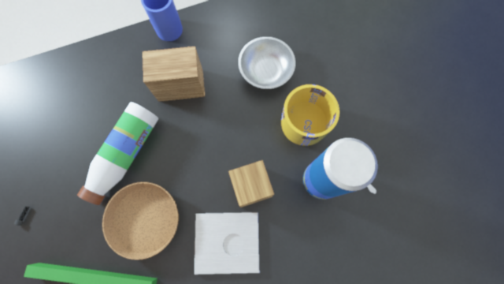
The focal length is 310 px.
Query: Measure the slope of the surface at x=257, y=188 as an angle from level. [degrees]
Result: 0
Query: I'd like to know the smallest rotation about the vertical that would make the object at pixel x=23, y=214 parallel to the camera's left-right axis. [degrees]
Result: 70
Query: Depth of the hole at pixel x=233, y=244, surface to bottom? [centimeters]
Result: 0.3
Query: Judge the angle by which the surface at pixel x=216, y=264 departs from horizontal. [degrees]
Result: 0
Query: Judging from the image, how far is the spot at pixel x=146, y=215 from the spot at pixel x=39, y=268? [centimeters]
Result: 13.8
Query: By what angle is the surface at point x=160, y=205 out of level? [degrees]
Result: 0
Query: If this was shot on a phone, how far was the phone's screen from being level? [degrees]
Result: 14
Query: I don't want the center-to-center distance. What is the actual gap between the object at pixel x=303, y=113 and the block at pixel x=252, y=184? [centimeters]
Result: 5.5
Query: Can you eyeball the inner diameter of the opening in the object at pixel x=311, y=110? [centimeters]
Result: 6.4
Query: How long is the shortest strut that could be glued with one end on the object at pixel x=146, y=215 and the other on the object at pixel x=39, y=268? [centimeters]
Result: 2.3
